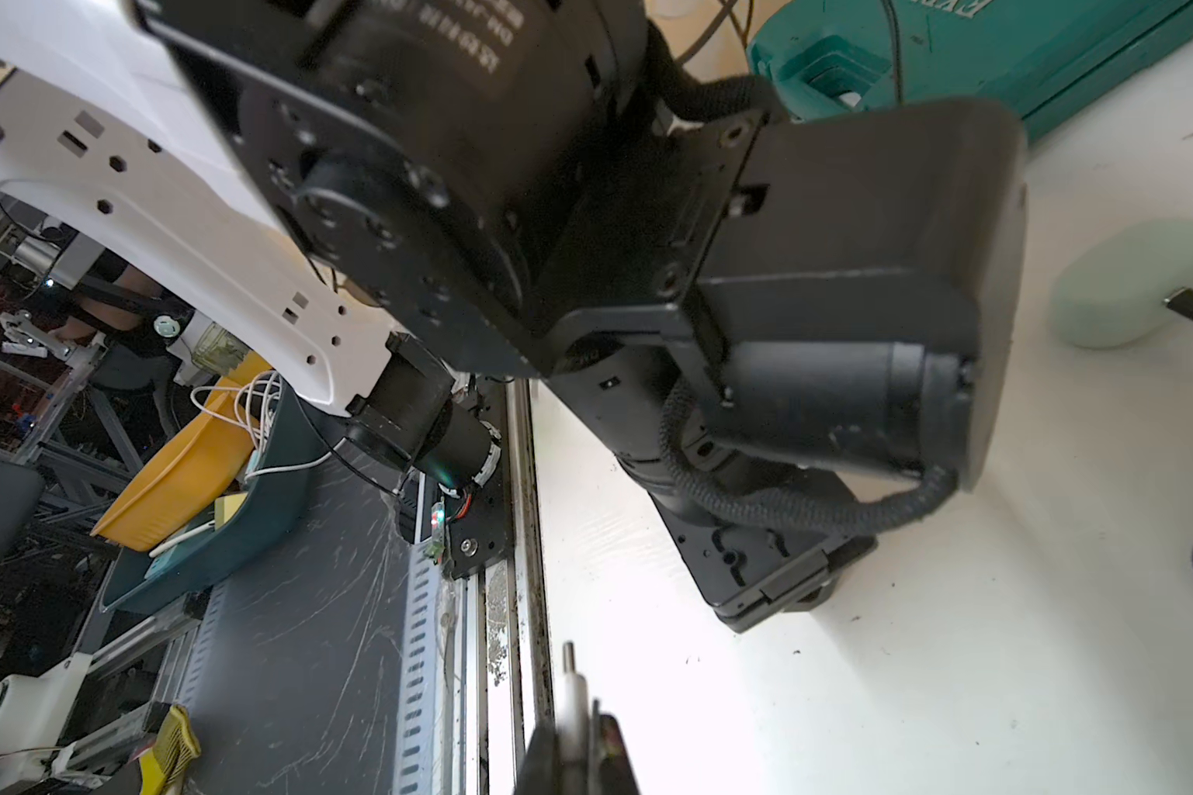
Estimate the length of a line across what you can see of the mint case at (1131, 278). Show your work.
Physical span ≈ 5.4 cm
Edge pixels: (1109, 237), (1160, 331)
Span in pixels = √((1160 - 1109)² + (331 - 237)²) = 107 px
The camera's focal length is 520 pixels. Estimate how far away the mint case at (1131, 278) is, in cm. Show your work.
Distance from the camera = focal length · physical span / span in pixels = 520 · 5.4 / 107 = 26.2 cm
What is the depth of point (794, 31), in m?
0.410
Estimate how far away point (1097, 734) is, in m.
0.193
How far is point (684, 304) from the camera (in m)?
0.108
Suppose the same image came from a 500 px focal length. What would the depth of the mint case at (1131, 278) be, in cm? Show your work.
Distance from the camera = focal length · physical span / span in pixels = 500 · 5.4 / 107 = 25.2 cm
